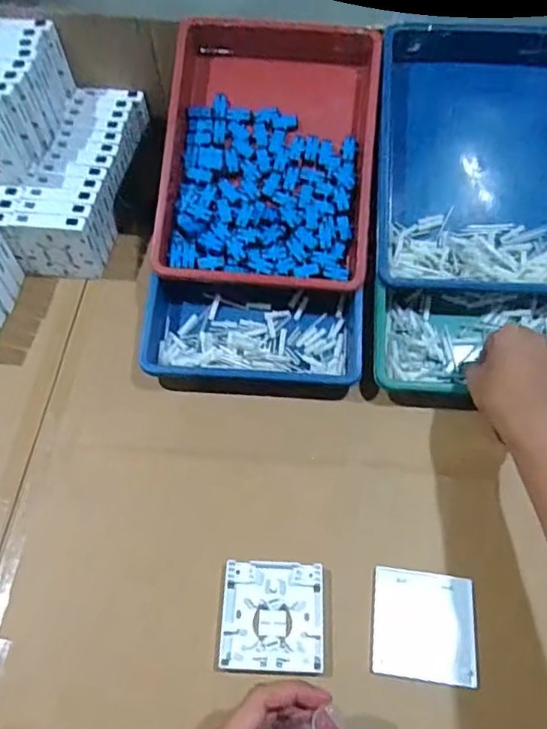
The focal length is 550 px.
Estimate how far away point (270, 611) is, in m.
0.476
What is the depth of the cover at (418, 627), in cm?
47.9
